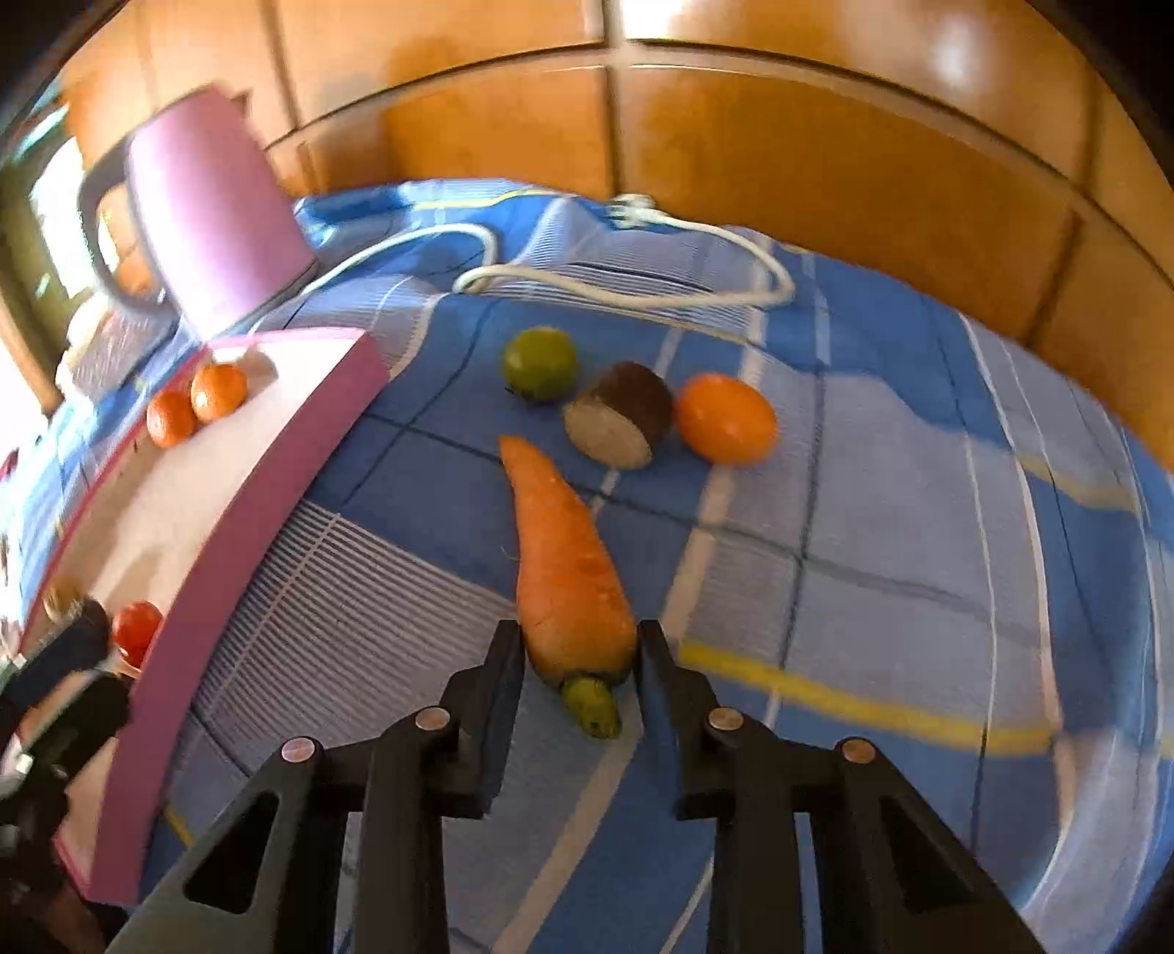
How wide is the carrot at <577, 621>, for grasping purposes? 28 millimeters
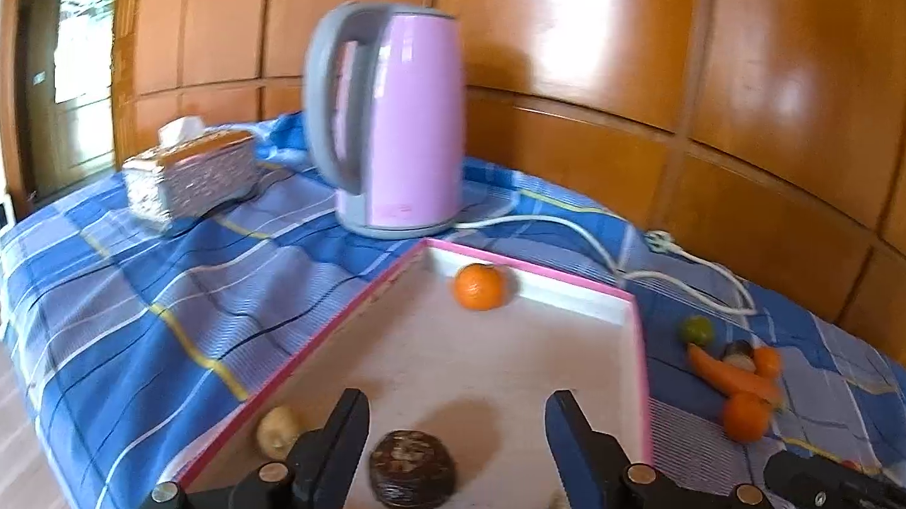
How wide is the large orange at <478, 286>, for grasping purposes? 41 millimeters
